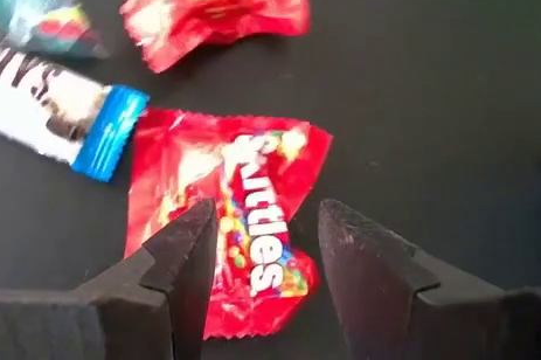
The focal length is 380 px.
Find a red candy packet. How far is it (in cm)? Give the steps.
Pixel: (243, 160)
Edge pixels: (217, 335), (234, 117)
Apparent size = √((234 − 217)² + (335 − 117)²) = 219 px
Real size ≈ 7.7 cm
Depth = focal length × real size ÷ apparent size = 380 × 7.7 ÷ 219 = 13.4 cm
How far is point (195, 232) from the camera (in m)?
0.08
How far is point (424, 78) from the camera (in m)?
0.18
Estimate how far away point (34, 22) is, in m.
0.14
